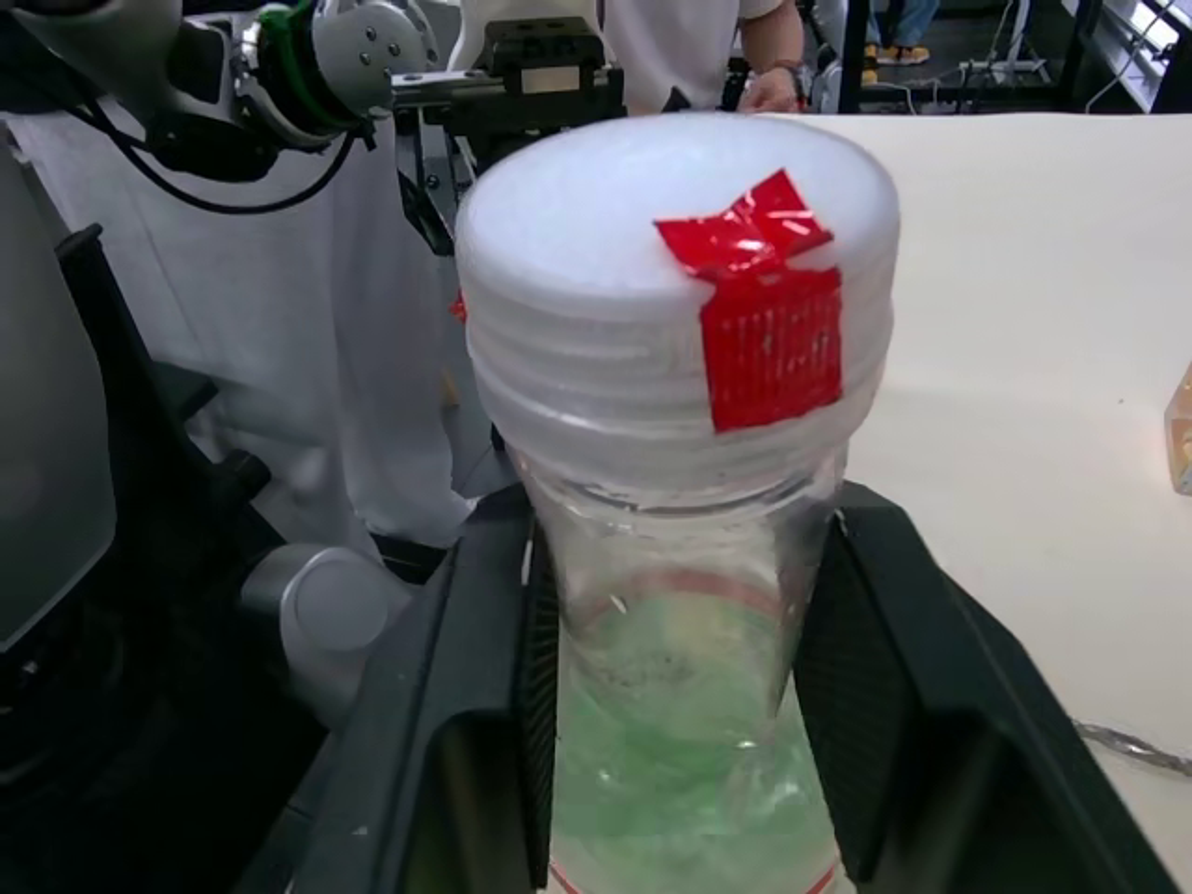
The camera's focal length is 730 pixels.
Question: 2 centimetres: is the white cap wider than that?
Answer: Yep

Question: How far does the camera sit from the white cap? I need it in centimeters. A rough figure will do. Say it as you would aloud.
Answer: Five centimetres

